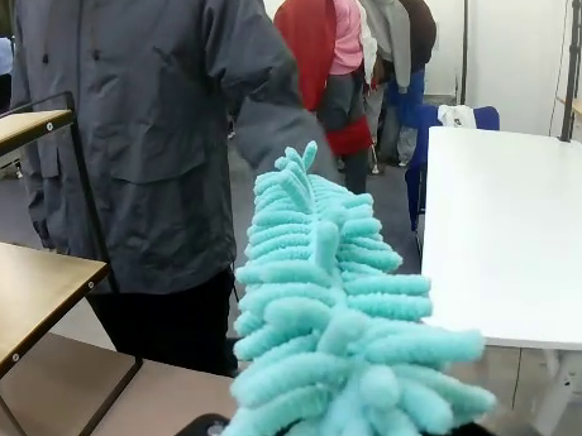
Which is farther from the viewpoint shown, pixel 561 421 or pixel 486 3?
pixel 486 3

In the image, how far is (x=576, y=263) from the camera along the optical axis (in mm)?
724

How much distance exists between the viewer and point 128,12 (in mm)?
586

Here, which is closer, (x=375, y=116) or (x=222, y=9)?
(x=222, y=9)

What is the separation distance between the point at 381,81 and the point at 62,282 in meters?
2.810

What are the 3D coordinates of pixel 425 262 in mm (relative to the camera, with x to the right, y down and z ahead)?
(232, 76, 759)

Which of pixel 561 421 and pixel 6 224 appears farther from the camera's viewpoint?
pixel 6 224

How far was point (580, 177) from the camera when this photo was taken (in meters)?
1.104

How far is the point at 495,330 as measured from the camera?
0.587 m

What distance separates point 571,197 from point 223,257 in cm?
84.5

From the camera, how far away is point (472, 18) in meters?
2.994

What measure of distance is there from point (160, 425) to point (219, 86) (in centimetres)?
48.6

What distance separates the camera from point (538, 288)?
67.0 centimetres

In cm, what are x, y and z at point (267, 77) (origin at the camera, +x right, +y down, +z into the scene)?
(-3.4, -19.4, 60.9)

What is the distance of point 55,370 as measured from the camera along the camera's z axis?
22.03 inches

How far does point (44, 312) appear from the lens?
1.355 feet

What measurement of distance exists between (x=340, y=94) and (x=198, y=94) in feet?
5.625

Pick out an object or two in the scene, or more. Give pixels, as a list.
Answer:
- teal fluffy duster (332,335)
